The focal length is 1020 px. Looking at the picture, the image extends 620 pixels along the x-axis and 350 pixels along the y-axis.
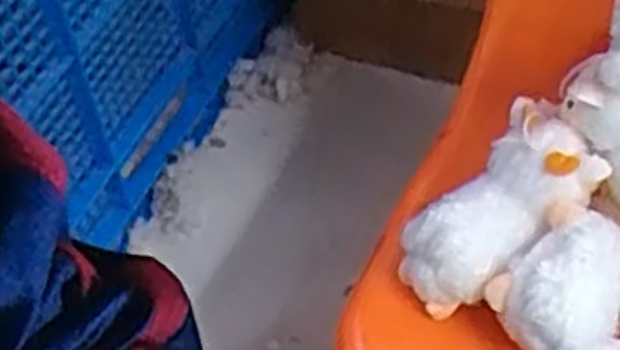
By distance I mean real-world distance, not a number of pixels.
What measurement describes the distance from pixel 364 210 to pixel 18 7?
0.385 metres

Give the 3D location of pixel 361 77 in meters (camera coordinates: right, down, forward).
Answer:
(0.056, -0.107, 1.114)

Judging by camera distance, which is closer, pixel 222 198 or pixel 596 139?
pixel 596 139

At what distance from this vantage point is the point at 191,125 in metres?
1.038

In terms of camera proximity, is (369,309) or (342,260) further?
(342,260)

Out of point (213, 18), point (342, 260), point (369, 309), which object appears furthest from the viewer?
point (213, 18)

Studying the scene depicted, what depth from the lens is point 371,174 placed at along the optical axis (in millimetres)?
1028

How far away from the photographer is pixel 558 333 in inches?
20.02

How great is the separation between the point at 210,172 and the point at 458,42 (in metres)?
0.290

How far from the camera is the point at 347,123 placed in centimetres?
107.2

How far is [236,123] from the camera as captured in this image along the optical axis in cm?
109.4

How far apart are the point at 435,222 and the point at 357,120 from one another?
1.728 feet

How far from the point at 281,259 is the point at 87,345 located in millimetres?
676

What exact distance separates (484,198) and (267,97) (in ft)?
1.942

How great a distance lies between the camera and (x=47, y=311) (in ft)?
1.108

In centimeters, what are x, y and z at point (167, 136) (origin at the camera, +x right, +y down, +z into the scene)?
(-14.4, -3.9, 103.2)

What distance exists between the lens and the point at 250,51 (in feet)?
3.718

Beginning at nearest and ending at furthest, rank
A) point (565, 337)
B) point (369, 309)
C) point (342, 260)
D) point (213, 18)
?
point (565, 337) < point (369, 309) < point (342, 260) < point (213, 18)

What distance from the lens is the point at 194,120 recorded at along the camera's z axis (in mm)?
1046

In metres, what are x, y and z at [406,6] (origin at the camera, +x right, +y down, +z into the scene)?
(0.099, -0.174, 1.052)

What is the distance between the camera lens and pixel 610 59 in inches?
20.37

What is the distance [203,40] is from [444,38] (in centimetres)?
25.2
